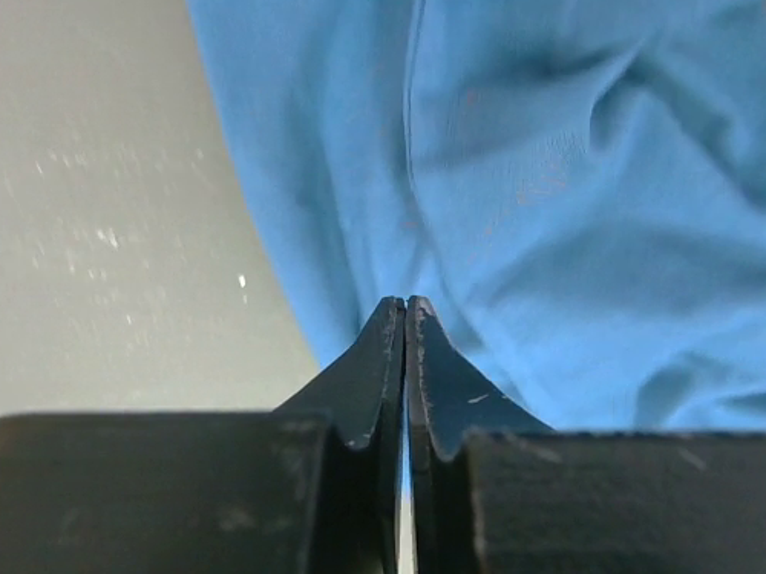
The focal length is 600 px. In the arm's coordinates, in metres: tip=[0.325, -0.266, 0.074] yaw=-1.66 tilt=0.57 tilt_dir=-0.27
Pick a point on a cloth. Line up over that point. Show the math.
Cloth: at (593, 143)
Spot straight below the gripper: (390, 247)
Error right in the image ~ 0.064 m
Error up in the image ~ 0.033 m
Image right, in the arm's axes = (cos(yaw), sin(yaw)) = (cos(-1.66), sin(-1.66)) = (-0.089, -0.996)
Image up, in the arm's axes = (-sin(yaw), cos(yaw)) = (0.996, -0.089)
Move = error right * image right + error up * image up = 0.064 * (-0.089, -0.996) + 0.033 * (0.996, -0.089) = (0.027, -0.067) m
Target = tip + move = (0.325, -0.266) + (0.027, -0.067) = (0.352, -0.333) m
Length of the move = sqrt(0.027**2 + (-0.067)**2) = 0.072 m
Already lined up (within 0.02 m)? 0.072 >= 0.02, so no
